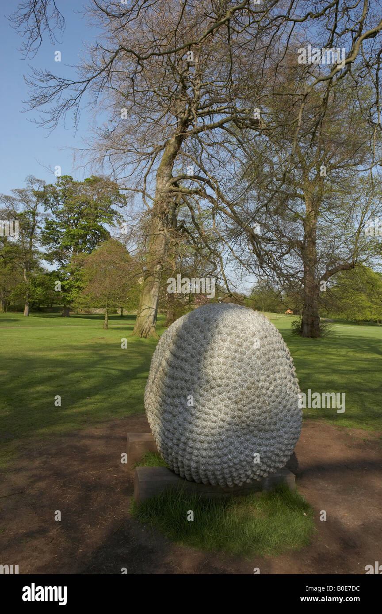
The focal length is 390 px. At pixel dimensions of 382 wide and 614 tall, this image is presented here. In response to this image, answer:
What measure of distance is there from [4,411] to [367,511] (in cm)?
596

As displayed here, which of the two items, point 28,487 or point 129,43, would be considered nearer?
point 28,487

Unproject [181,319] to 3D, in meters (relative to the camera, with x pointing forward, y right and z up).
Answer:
(4.23, -0.10, -0.13)

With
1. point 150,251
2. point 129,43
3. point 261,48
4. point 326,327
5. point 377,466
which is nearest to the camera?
point 377,466

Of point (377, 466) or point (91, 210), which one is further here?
point (91, 210)

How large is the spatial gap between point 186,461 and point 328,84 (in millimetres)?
6116

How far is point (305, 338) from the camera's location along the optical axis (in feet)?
82.6

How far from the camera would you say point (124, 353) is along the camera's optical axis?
49.7ft

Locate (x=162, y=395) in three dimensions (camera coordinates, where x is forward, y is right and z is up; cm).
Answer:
(394, -29, -89)

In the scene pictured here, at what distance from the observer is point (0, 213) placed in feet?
141

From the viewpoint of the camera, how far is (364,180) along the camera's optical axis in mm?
11000

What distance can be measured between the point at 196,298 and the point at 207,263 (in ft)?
22.0

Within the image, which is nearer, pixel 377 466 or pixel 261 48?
pixel 377 466

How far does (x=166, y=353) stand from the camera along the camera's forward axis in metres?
4.07

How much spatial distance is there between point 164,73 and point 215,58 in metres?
2.89

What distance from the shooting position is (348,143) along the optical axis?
28.5 ft

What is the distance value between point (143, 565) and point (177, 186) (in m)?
16.5

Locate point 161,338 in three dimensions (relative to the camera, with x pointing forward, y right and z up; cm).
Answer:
(466, -36, -38)

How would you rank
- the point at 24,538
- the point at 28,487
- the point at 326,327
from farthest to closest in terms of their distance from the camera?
the point at 326,327
the point at 28,487
the point at 24,538

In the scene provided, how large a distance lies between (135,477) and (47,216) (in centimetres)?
4630

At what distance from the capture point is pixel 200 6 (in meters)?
8.17

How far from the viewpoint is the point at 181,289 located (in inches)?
569

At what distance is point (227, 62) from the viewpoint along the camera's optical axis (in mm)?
8953
